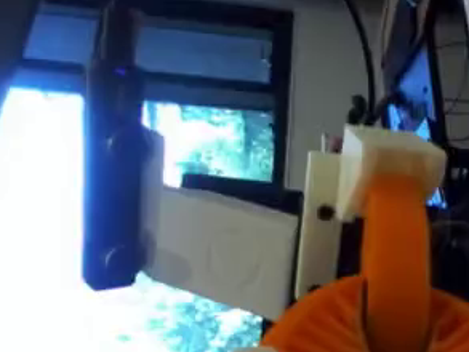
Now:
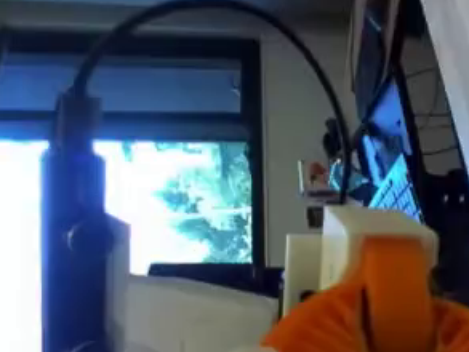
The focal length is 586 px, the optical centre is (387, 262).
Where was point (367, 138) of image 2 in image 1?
[393, 106]
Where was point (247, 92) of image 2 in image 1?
[276, 63]
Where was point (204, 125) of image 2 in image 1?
[232, 91]
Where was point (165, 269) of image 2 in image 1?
[196, 182]
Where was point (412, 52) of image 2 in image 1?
[445, 27]
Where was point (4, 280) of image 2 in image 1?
[26, 226]
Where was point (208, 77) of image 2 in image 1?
[241, 44]
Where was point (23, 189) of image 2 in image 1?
[51, 139]
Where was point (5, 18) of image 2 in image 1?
out of view
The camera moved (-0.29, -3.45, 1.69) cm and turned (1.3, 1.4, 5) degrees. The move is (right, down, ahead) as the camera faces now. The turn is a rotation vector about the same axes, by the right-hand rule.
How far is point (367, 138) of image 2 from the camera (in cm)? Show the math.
Match in image 1: (393, 106)
Lens distortion: small
Without the rotation = (393, 106) rotated by (-1.3, -1.4, -5) degrees = (366, 121)
Disparity in y = 121 - 138 = -17 px
Pixels from centre = 121 - 262 = -141 px
Depth = (focal length * move down - pixels from centre * move ahead) / disparity = (586 * (-3.45) - (-141) * 1.69) / (-17) = (-2021.7 - (-238.29)) / (-17) = -1783.41 / (-17) = 104.9 cm
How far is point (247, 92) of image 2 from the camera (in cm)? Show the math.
Match in image 1: (276, 63)
Lens distortion: small
Without the rotation = (276, 63) rotated by (-1.3, -1.4, -5) degrees = (246, 88)
Disparity in y = 88 - 92 = -4 px, too small to triangulate
Estimated depth: about 302.6 cm
